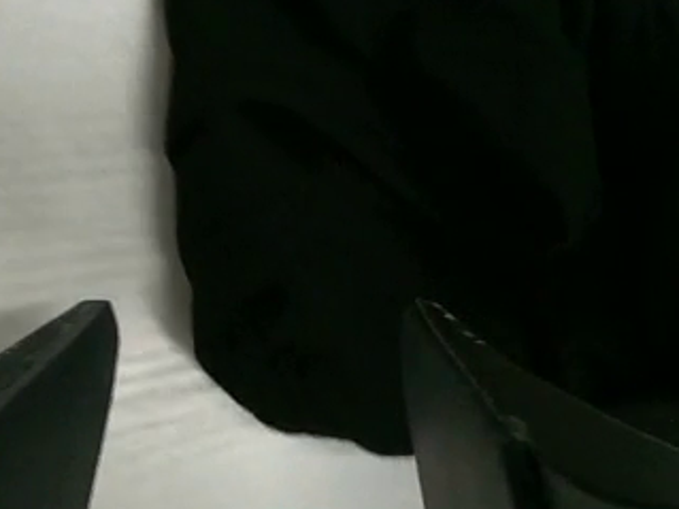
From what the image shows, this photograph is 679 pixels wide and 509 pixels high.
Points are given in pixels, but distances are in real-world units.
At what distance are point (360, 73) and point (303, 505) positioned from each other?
0.345ft

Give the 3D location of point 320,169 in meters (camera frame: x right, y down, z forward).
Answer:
(-0.004, -0.018, 0.180)

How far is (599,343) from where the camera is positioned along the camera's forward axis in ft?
0.75

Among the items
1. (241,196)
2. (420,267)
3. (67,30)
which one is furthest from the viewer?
(420,267)

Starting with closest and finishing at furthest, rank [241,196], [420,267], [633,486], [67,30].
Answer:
[633,486], [67,30], [241,196], [420,267]

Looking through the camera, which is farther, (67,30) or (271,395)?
(271,395)

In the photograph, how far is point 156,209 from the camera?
0.17 metres

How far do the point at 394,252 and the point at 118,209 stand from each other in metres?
0.07

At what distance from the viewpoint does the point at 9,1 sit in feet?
0.48

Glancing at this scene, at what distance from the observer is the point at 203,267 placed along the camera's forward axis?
17.2 cm

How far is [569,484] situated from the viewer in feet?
0.22

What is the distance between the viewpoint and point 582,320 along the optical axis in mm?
225

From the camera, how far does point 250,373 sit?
0.18 meters

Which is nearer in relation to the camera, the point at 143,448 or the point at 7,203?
the point at 7,203

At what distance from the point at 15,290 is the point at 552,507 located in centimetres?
12.0

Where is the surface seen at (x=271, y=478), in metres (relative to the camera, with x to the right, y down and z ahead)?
(-0.017, 0.053, 0.199)

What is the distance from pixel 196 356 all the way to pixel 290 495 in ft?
0.16

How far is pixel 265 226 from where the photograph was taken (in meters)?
0.18

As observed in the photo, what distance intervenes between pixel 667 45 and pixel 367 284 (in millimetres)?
102

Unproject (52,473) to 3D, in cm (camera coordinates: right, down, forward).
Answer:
(-3.9, 2.9, 11.0)

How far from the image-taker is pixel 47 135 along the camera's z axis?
0.15 m

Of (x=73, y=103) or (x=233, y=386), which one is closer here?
(x=73, y=103)
